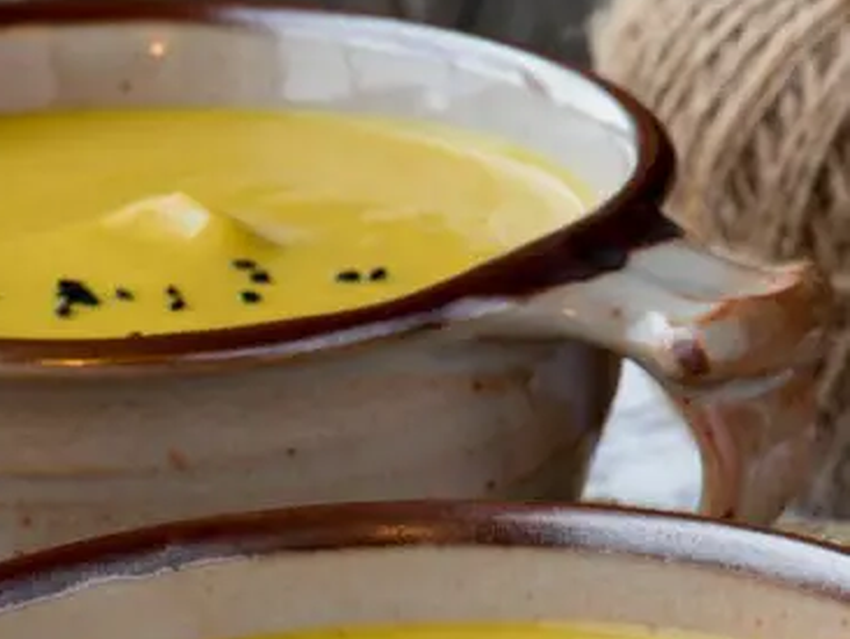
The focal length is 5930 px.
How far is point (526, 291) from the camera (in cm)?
69.4
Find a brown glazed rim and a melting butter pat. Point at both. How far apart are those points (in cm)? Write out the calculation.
Brown glazed rim: pixel (312, 331), depth ~ 68.2 cm
Melting butter pat: pixel (177, 221), depth ~ 74.7 cm
Offset in the image plane ~ 2.1 cm
Depth offset = 74.7 - 68.2 = 6.5 cm
Straight-line distance = sqrt(offset in the image plane**2 + depth offset**2) = sqrt(2.1**2 + 6.5**2) = 6.8 cm
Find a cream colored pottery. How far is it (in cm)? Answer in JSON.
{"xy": [154, 410], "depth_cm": 68.6}
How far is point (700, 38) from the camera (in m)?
0.92
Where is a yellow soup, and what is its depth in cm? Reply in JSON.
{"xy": [117, 224], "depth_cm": 75.3}
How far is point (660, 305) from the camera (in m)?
0.69
